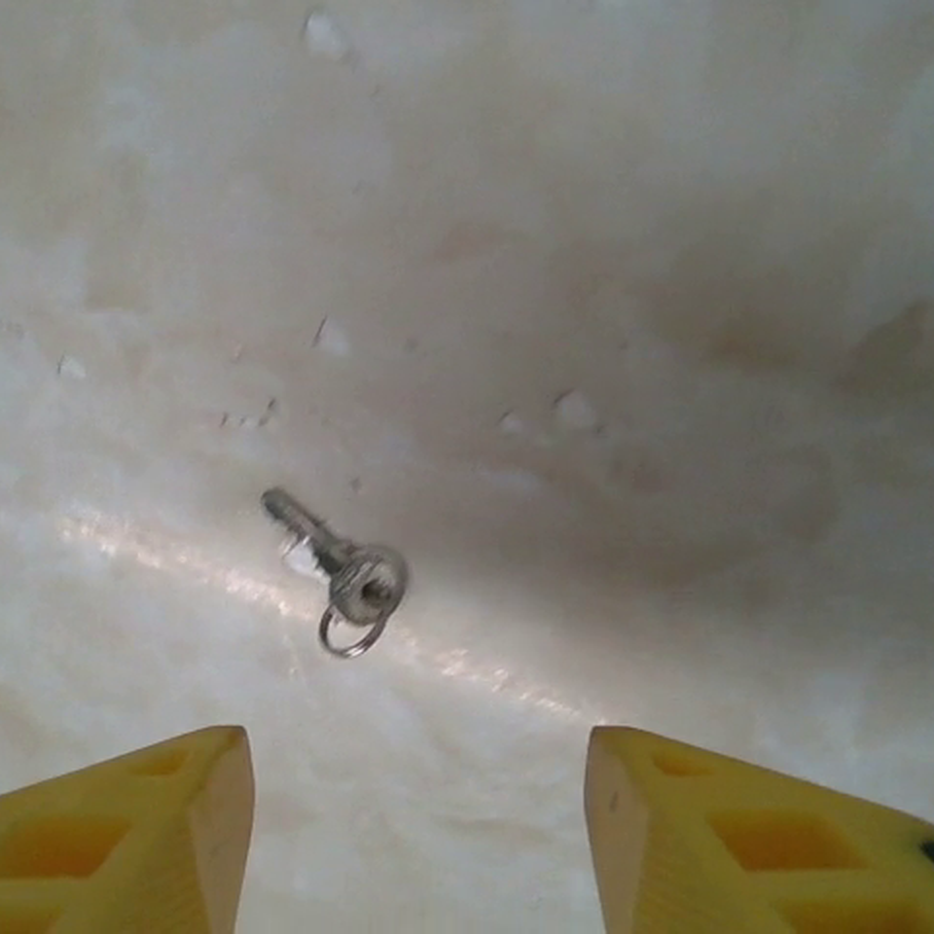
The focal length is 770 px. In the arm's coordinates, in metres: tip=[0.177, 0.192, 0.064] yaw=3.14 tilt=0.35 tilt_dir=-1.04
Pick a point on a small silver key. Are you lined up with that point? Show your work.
Small silver key: pixel (343, 565)
Going straight down, the gripper lands at: (471, 613)
Gap right in the image ≈ -0.026 m
Gap up in the image ≈ 0.009 m
Image right, in the arm's axes = (cos(yaw), sin(yaw)) = (cos(3.14), sin(3.14)) = (-1.000, 0.002)
Image up, in the arm's axes = (-sin(yaw), cos(yaw)) = (-0.002, -1.000)
Move = gap right · image right + gap up · image up = -0.026 · (-1.000, 0.002) + 0.009 · (-0.002, -1.000) = (0.026, -0.009) m
Target = tip + move = (0.177, 0.192) + (0.026, -0.009) = (0.203, 0.183) m
Length of the move = √(0.026² + (-0.009)²) = 0.028 m
Lined up (within 0.02 m)? 0.028 ≥ 0.02, so no
